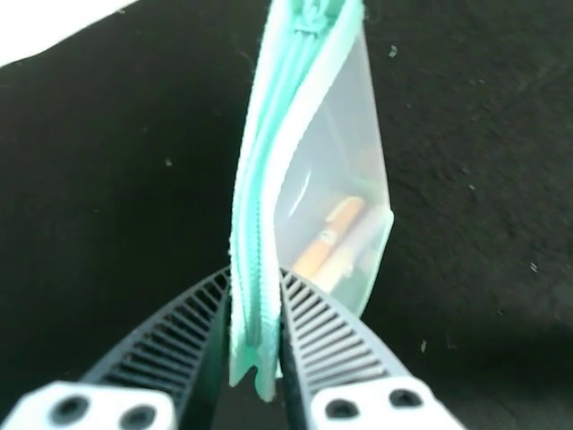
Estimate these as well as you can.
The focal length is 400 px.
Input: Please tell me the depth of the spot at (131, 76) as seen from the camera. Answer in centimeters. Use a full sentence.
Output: The camera sees the spot at (131, 76) at a depth of 41.4 cm.
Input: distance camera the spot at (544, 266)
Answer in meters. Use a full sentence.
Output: In this image, the depth of the spot at (544, 266) is roughly 0.275 m.
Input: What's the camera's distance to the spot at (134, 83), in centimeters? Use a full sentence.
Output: From where the picture was taken, the spot at (134, 83) is about 41.0 cm away.
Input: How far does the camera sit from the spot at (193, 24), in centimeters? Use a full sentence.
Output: Seen from the camera, the spot at (193, 24) lies at a depth of 41.6 cm.
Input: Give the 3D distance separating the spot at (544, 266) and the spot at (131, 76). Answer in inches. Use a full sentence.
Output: distance from the spot at (544, 266) to the spot at (131, 76) is roughly 15.8 in
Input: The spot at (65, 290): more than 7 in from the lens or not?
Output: Yes
